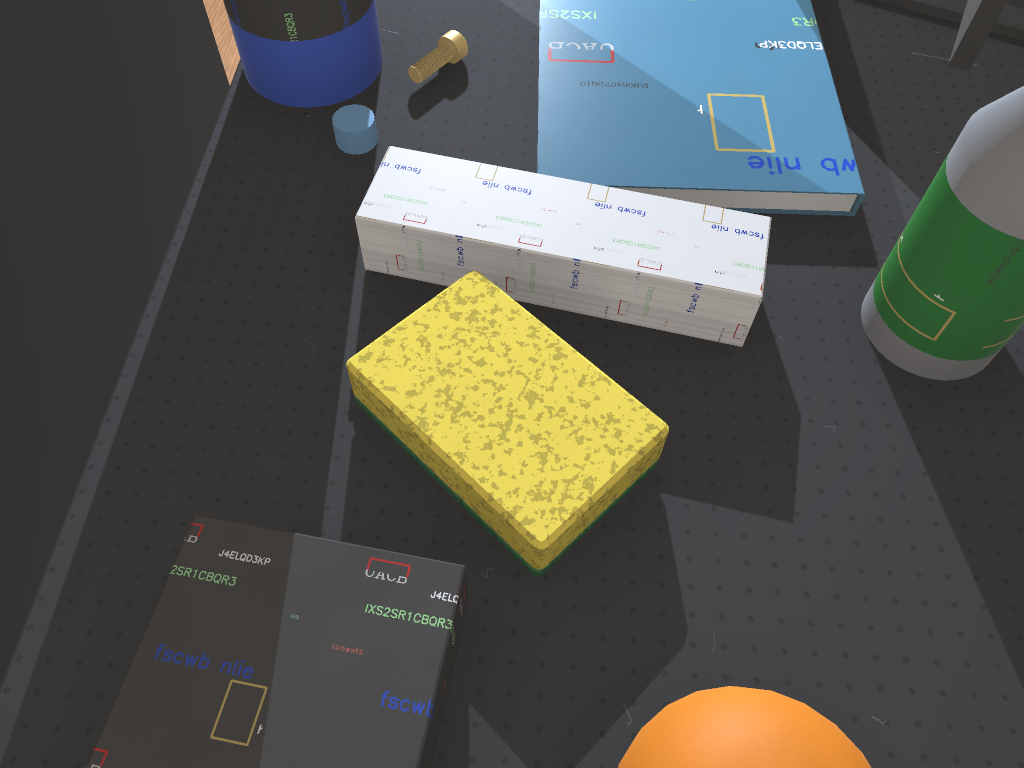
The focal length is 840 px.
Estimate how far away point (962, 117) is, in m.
0.454
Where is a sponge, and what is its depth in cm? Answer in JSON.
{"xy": [507, 418], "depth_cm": 31.3}
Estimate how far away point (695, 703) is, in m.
0.237
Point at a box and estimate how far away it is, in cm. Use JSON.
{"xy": [567, 244], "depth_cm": 35.3}
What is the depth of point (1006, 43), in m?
0.490
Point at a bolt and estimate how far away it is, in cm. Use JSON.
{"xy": [440, 56], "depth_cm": 45.8}
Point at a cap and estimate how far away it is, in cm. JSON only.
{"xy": [355, 129], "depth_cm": 42.0}
